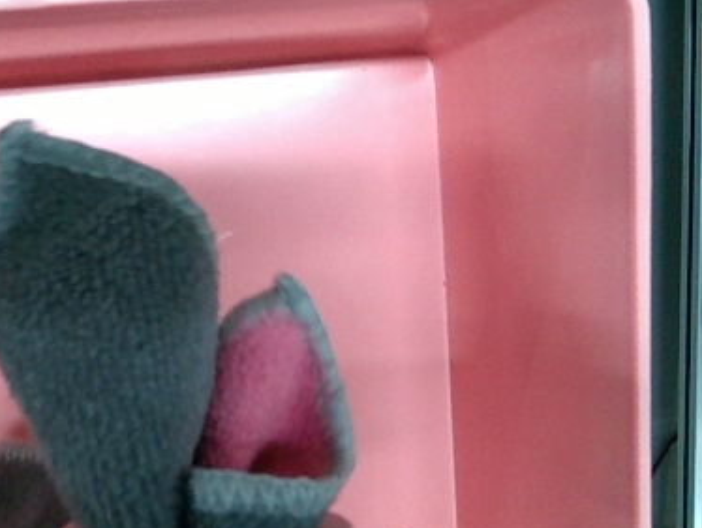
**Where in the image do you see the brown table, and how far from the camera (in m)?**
No brown table in view.

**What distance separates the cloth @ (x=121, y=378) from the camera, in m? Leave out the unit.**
0.103

